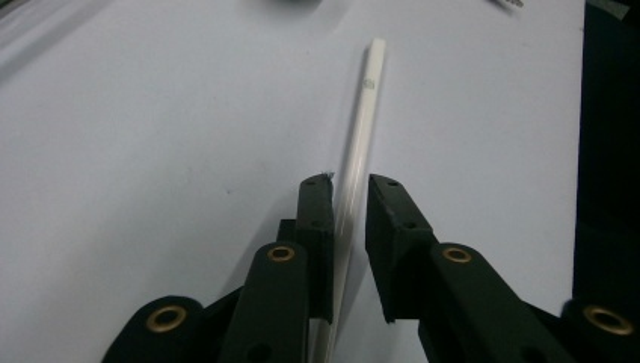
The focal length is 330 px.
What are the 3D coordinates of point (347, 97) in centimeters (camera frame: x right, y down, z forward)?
(1.3, -3.9, 15.1)

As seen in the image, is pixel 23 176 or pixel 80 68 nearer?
pixel 23 176

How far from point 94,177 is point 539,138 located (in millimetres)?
190

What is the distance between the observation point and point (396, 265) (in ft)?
0.24

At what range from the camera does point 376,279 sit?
8.6cm

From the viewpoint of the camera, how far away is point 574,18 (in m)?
0.20

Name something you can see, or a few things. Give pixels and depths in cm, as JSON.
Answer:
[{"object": "white chopstick", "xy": [360, 136], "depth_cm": 13.9}]

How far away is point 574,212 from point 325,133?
0.358 feet

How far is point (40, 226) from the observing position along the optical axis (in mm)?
110

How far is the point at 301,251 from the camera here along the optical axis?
7.0cm

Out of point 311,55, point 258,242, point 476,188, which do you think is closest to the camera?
point 258,242

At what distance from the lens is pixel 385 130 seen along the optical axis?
0.14 meters

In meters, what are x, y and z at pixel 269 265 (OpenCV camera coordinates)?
(-0.010, 0.017, 0.066)

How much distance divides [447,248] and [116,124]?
0.428ft

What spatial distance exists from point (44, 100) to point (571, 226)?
221mm

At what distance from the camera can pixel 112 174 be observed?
12.2 cm

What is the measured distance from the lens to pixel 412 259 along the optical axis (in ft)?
0.24

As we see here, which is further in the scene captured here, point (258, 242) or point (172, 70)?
point (172, 70)
